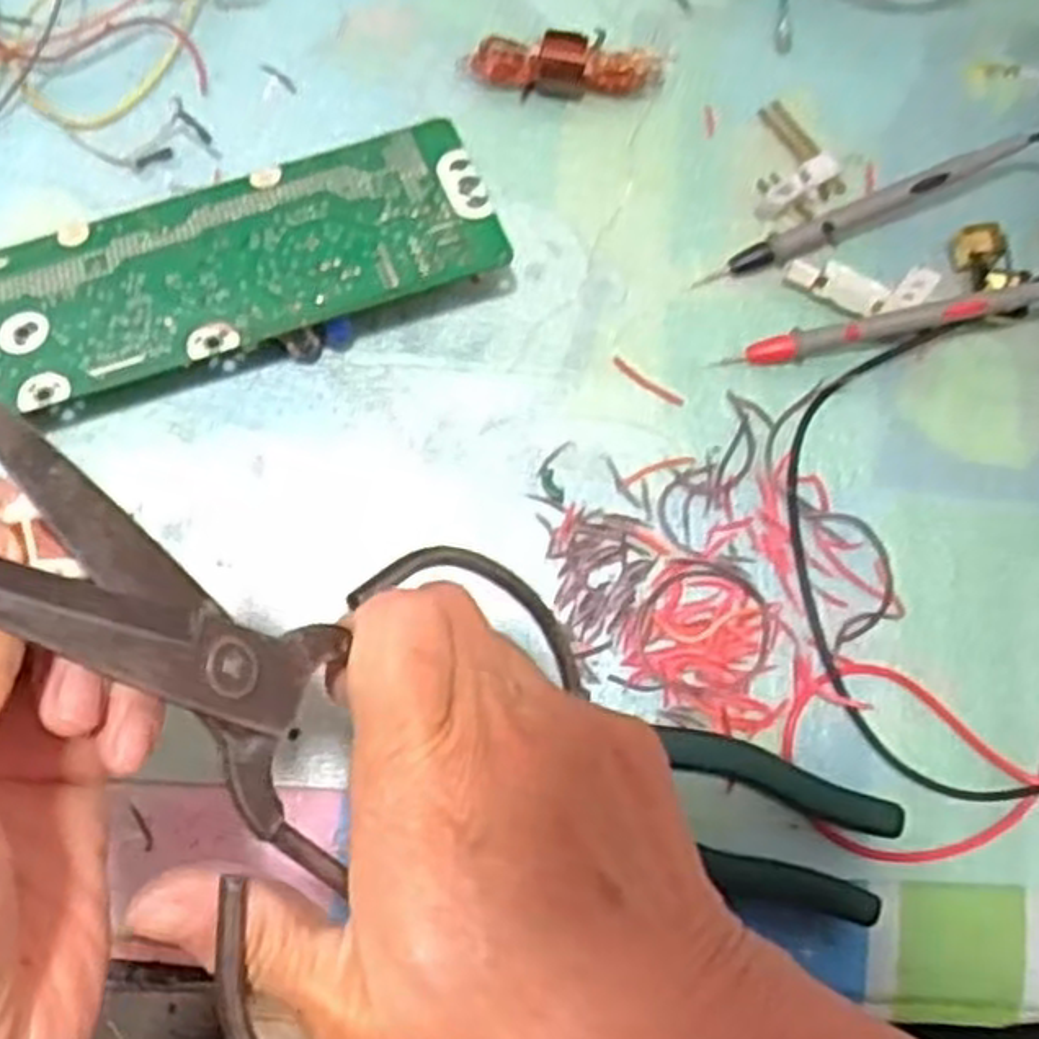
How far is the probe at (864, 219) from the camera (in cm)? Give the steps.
Opposite edges: (696, 285), (1032, 141)
True span ~ 15.2 cm
Apparent span = sqrt((1032 - 696)**2 + (285 - 141)**2) = 366 px
Focal length ~ 1110 px
Distance = focal length * true span / apparent span = 1110 * 15.2 / 366 = 46.1 cm
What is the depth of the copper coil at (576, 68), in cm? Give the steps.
Opposite edges: (468, 58), (663, 71)
True span ~ 8.4 cm
Apparent span = sqrt((663 - 468)**2 + (71 - 58)**2) = 195 px
Distance = focal length * true span / apparent span = 1110 * 8.4 / 195 = 47.8 cm
